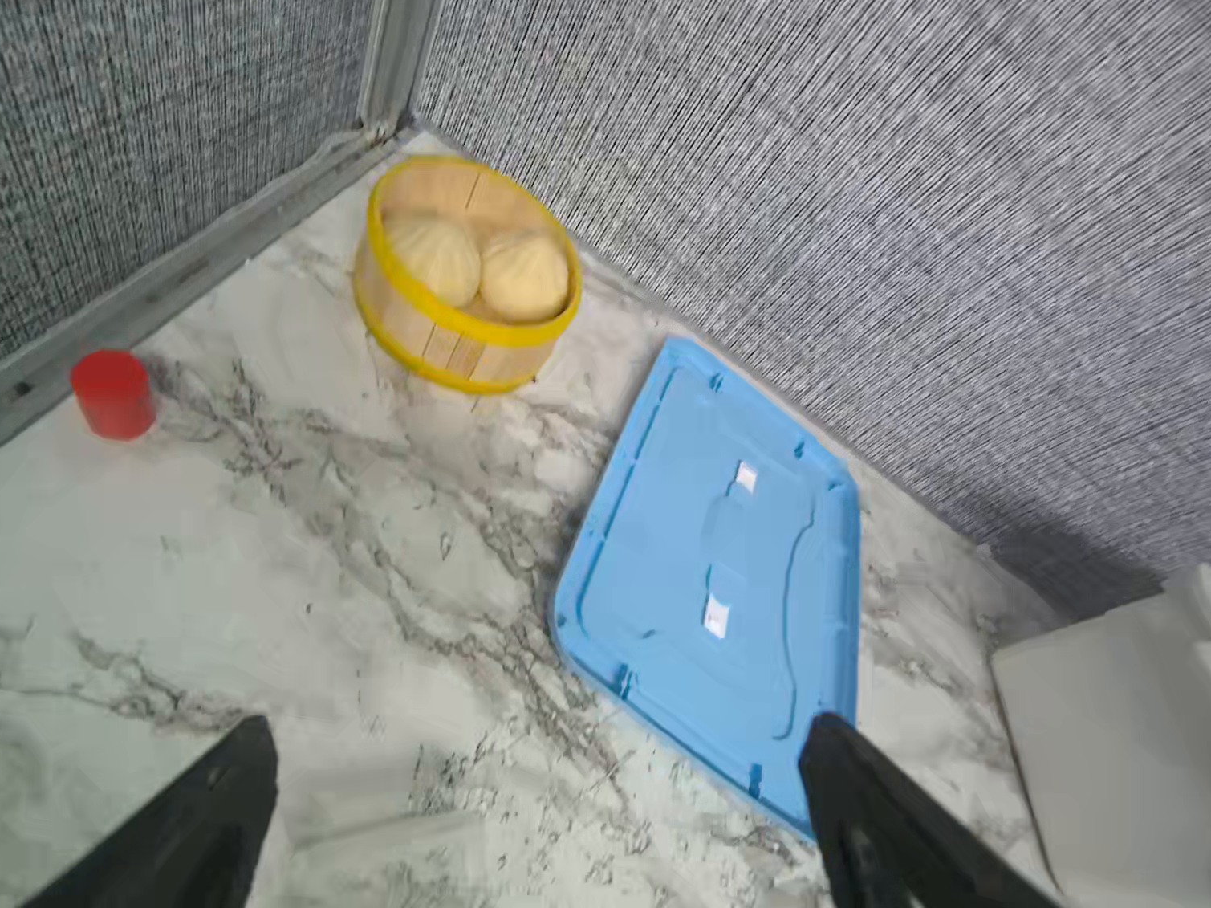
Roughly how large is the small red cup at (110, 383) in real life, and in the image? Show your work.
True size ≈ 4.5 cm
Endpoints: (101, 350), (127, 441)
Apparent size = sqrt((127 - 101)^2 + (441 - 350)^2) = 95 px
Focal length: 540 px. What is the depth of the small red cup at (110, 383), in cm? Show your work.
Depth = focal length * true size / apparent size = 540 * 4.5 / 95 = 25.6 cm
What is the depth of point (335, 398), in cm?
34.9
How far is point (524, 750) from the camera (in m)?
0.299
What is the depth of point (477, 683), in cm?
30.4
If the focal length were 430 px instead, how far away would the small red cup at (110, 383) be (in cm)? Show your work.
Depth = focal length * true size / apparent size = 430 * 4.5 / 95 = 20.4 cm
